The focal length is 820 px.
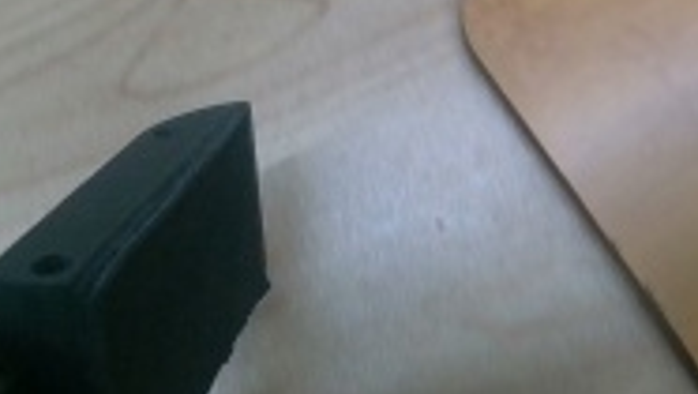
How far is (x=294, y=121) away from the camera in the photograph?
0.116m

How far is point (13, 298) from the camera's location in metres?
0.068

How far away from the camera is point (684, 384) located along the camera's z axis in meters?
0.104

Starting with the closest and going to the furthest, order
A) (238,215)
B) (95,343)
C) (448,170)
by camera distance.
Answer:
(95,343), (238,215), (448,170)

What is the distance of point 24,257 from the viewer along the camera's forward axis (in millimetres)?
70

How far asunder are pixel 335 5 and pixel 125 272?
0.198 feet

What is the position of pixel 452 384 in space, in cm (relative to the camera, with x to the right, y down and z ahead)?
(1.4, 2.4, 10.8)

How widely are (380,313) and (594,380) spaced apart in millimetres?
29

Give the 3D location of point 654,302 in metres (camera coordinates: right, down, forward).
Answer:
(0.040, 0.014, 0.104)

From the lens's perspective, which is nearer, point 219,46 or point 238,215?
point 238,215

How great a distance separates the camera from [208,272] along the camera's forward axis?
0.278ft

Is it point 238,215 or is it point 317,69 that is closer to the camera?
point 238,215

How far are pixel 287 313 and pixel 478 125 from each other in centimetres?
3.6

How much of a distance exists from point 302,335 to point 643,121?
5.4cm

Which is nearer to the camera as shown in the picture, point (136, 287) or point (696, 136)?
point (136, 287)

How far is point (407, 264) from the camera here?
111 mm

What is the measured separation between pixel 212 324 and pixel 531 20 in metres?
0.060

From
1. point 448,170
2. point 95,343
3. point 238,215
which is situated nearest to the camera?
point 95,343

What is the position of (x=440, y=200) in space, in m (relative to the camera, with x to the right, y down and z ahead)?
(0.013, 0.000, 0.112)

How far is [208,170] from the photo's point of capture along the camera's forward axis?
8.4cm

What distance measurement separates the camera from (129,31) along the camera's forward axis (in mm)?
121

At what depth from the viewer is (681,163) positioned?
107 millimetres
